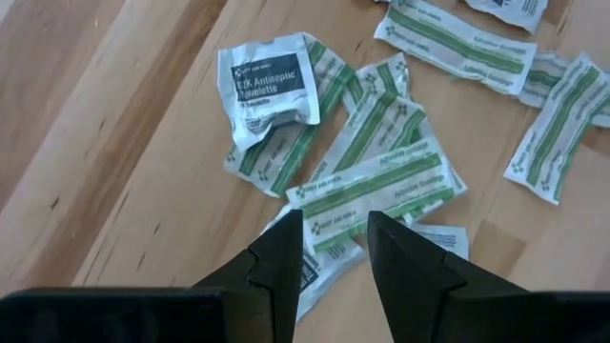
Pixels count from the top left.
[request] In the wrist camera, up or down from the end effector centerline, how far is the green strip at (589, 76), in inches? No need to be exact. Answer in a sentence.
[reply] I'd say 2 in up.
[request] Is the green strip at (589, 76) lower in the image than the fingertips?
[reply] No.
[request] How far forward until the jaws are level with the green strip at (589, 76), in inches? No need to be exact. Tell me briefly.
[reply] About 4 in along the axis.
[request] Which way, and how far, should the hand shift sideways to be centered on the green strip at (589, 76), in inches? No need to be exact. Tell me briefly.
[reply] Maybe 6 in right.
